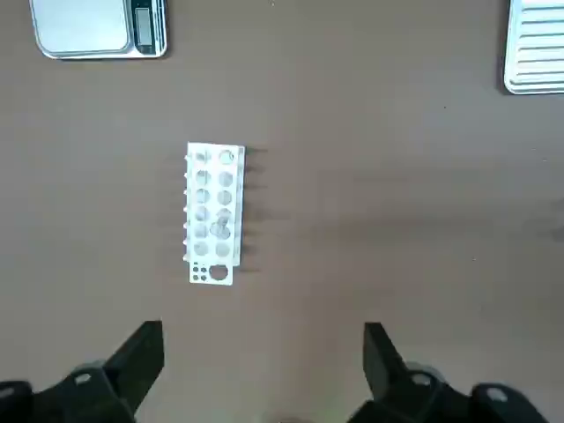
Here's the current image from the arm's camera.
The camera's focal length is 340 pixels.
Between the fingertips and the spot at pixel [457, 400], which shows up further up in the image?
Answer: the fingertips
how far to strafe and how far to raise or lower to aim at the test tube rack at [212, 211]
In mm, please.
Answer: 109 millimetres to the left and 9 millimetres up
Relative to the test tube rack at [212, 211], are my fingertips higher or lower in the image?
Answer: lower
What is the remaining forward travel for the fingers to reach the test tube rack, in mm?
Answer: around 382 millimetres
